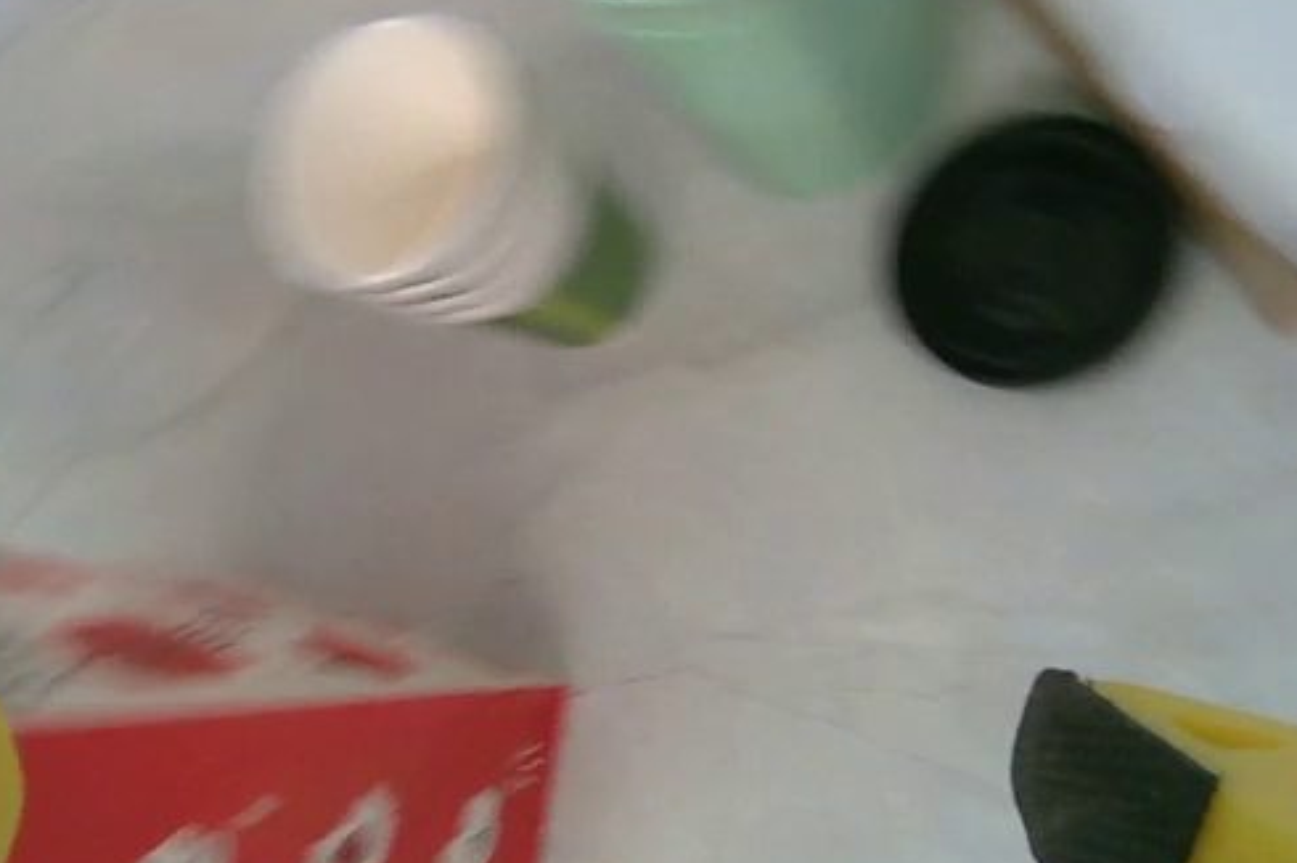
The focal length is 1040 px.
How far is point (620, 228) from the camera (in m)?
0.387
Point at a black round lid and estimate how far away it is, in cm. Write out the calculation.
Position in the image: (1036, 239)
Endpoints: (933, 353), (1137, 149)
Span in pixels = sqrt((1137 - 933)^2 + (353 - 149)^2) = 288 px
Actual span: about 8.6 cm
Depth = focal length * actual span / span in pixels = 1040 * 8.6 / 288 = 31.1 cm
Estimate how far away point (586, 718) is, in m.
0.410
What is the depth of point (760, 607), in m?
0.383
